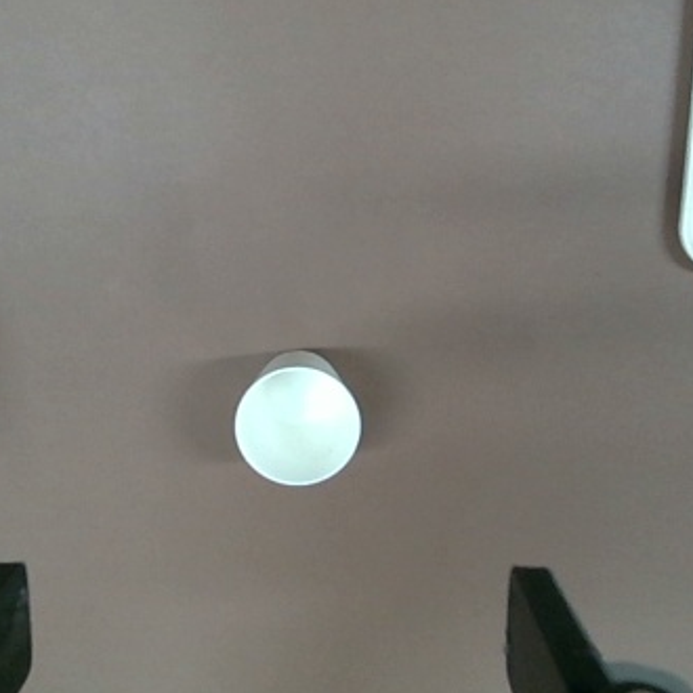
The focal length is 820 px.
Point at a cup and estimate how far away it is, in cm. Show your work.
Location: (297, 421)
Edge pixels: (253, 467), (341, 380)
Apparent span = √((341 − 253)² + (467 − 380)²) = 124 px
Real span ≈ 7.8 cm
Depth = focal length × real span / apparent span = 820 × 7.8 / 124 = 51.6 cm
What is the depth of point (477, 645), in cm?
62.7
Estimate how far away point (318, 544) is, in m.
0.606
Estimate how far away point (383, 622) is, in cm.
62.1
